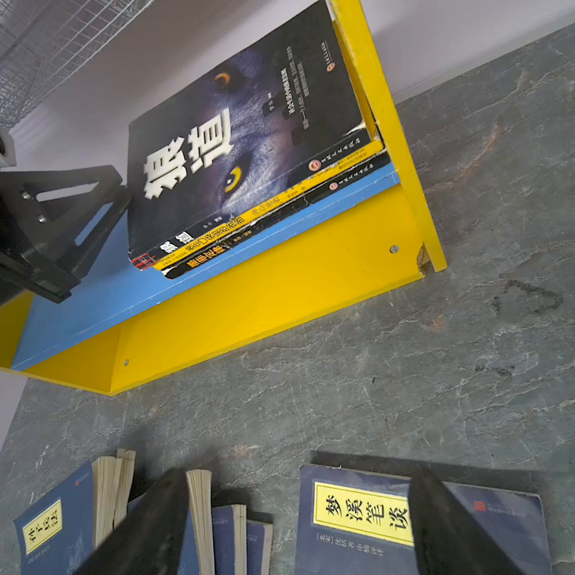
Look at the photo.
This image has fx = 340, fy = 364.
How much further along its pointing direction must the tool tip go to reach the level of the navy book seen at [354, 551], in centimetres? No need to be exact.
9 centimetres more.
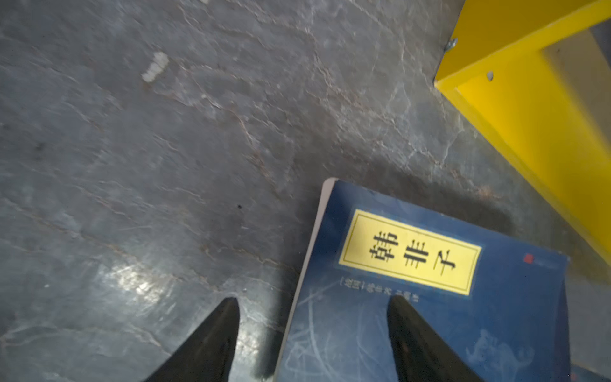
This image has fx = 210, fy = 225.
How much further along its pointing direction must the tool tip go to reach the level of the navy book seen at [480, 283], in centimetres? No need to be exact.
3 centimetres more.
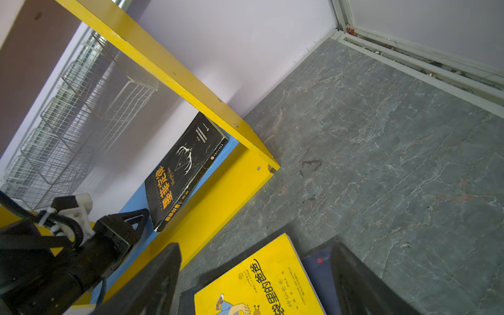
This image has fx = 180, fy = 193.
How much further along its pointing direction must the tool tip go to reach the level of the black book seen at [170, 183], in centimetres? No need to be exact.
24 centimetres more.
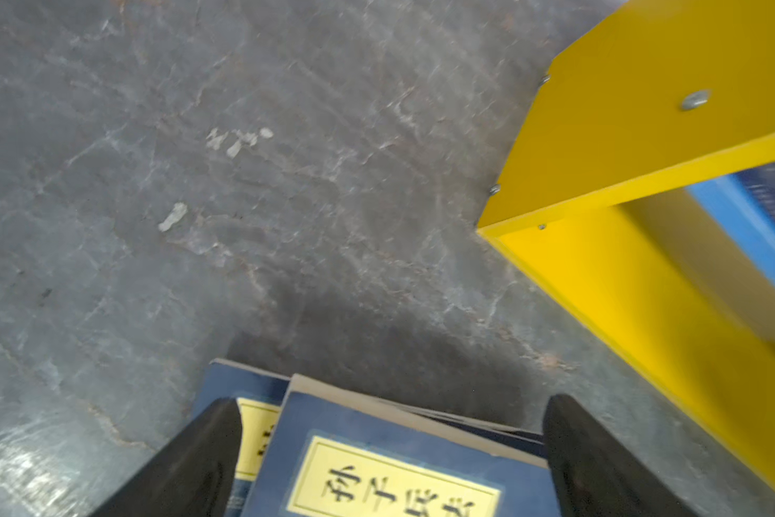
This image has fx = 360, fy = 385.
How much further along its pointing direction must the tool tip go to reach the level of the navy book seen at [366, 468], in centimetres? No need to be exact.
3 centimetres more.
